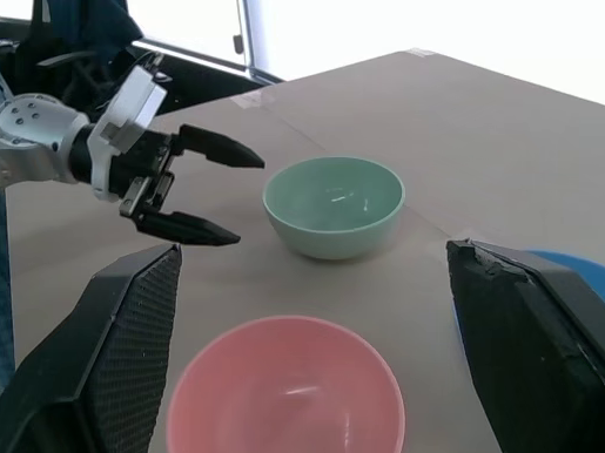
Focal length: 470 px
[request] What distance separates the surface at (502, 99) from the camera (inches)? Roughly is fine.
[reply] 28 in
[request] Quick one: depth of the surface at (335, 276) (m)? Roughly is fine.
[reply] 0.41 m
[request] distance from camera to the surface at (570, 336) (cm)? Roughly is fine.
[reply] 7 cm
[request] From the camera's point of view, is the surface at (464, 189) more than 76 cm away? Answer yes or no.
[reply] no
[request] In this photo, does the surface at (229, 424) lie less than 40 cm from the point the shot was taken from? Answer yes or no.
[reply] yes
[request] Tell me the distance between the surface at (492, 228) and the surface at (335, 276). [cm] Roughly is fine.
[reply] 17 cm
